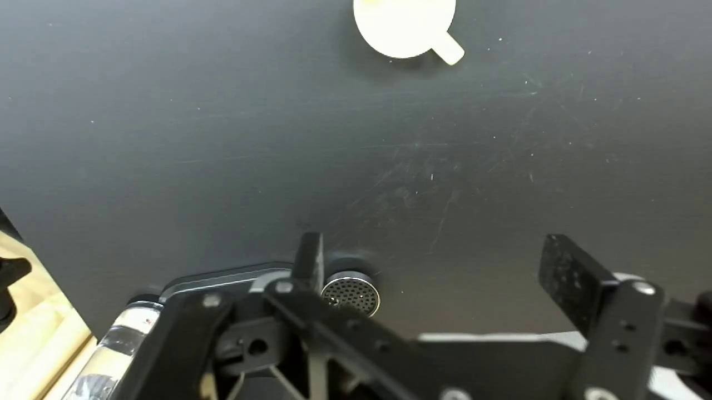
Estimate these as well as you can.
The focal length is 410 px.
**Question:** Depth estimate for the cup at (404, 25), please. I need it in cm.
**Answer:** approximately 35.5 cm

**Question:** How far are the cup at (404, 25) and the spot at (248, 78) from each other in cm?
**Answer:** approximately 20.8 cm

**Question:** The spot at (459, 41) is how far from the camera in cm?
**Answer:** approximately 45.0 cm

